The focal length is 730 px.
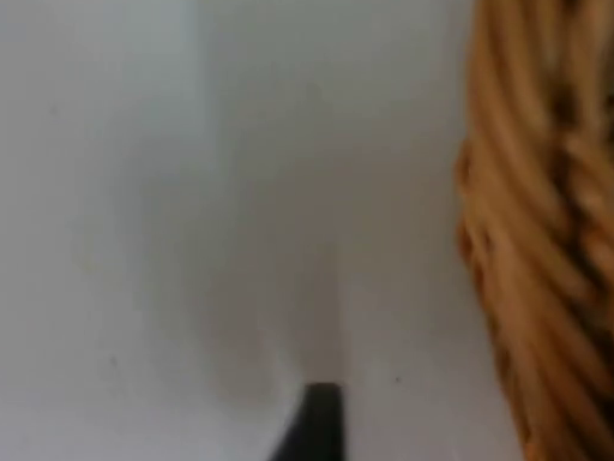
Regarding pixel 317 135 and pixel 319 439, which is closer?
pixel 319 439

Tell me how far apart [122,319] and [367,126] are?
62mm

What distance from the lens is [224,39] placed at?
0.144m

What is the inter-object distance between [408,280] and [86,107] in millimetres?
72

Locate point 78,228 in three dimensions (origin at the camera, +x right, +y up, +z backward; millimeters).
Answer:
(-42, 0, -137)

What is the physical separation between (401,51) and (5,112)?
0.255ft

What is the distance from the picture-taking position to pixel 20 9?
0.135m

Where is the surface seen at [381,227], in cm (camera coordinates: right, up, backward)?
(1.6, 0.1, -15.3)

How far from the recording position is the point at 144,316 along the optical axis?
140mm

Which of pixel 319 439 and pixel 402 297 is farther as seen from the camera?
pixel 402 297

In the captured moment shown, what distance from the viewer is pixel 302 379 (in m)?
0.148

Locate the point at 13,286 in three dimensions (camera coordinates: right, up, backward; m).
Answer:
(-0.052, -0.010, -0.134)

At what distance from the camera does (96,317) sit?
138mm

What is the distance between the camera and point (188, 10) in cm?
14.3

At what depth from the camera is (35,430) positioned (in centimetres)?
13.5

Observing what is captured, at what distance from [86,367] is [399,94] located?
0.082 m

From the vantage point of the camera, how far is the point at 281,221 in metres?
0.147

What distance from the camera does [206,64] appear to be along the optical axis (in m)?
0.143

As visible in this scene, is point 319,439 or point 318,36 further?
point 318,36
